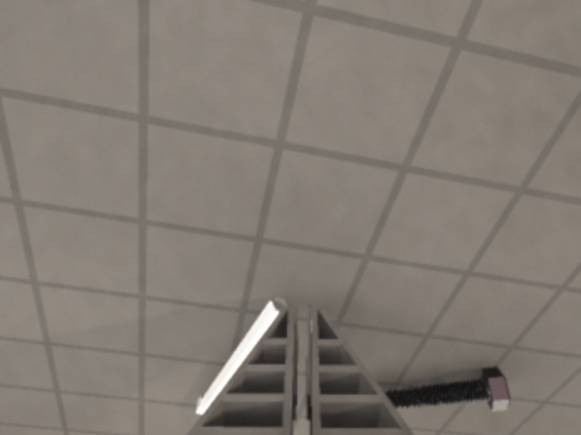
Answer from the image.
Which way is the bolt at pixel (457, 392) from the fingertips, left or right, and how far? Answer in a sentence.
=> The arm's lateral step to align the jaws with the bolt at pixel (457, 392) is 5.5 cm to the right.
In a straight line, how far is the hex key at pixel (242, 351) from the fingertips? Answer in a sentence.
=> The distance separating the hex key at pixel (242, 351) from the fingertips is 2.9 cm.
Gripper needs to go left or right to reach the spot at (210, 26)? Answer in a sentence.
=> The spot at (210, 26) lies to the gripper's left.
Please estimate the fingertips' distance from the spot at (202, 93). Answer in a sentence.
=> Right now, the spot at (202, 93) is 7.1 cm from the gripper tips.
